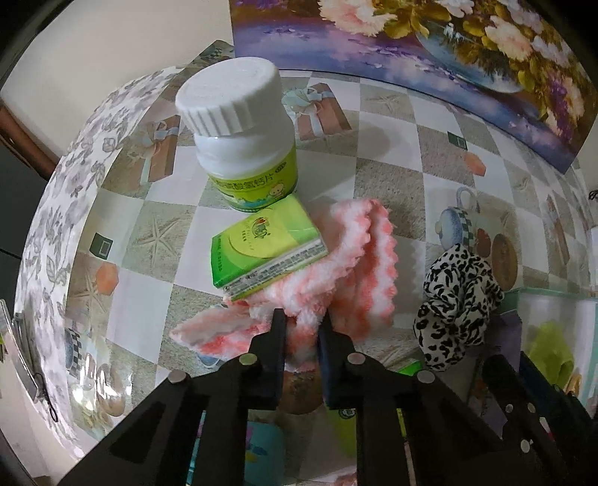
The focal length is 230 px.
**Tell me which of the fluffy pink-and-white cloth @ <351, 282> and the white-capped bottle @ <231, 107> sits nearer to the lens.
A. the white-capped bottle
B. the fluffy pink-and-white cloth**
A

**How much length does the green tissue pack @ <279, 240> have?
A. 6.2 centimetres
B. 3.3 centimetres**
A

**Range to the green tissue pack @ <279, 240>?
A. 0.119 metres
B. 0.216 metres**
A

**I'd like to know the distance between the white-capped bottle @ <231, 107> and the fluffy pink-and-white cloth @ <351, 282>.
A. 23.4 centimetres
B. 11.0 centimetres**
B

